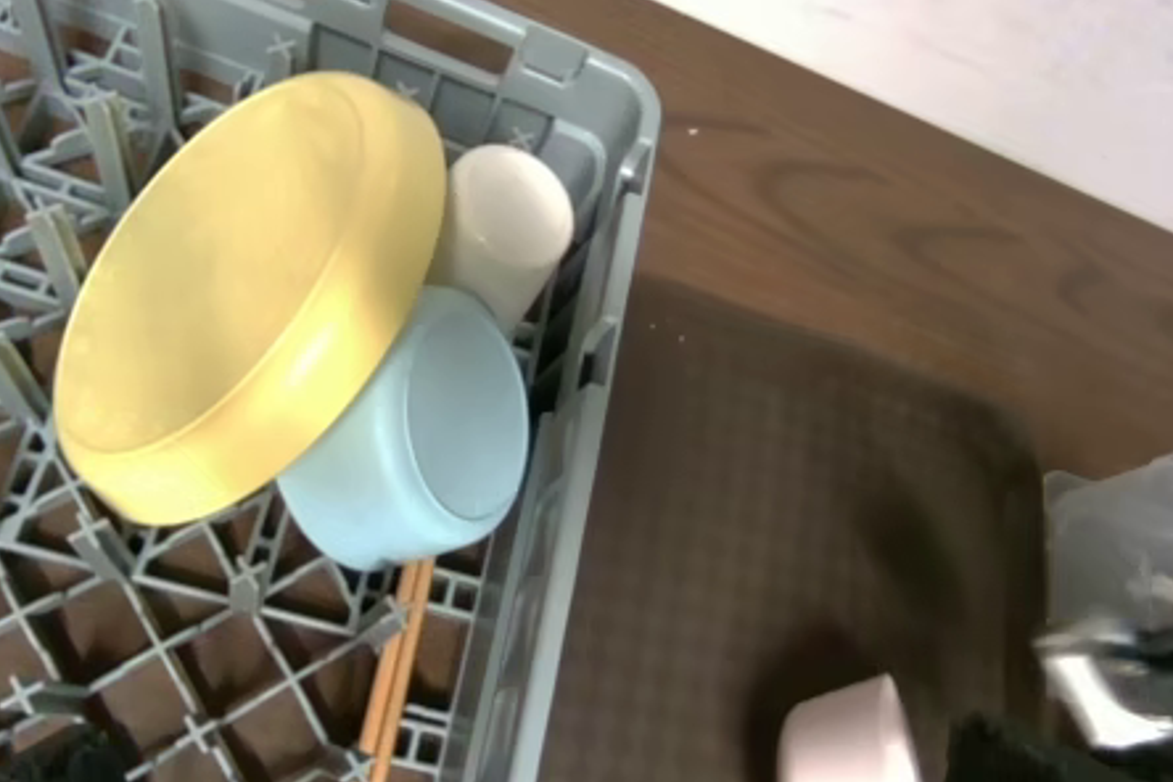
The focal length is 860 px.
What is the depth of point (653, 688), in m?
0.41
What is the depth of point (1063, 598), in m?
0.50
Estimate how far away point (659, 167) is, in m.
0.51
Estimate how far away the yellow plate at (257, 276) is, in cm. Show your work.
Real size ≈ 16.4 cm
Edges: (99, 493), (397, 96)
Size in pixels = √((397 − 99)² + (493 − 96)²) = 496 px
Depth = focal length × real size ÷ size in pixels = 860 × 16.4 ÷ 496 = 28.4 cm
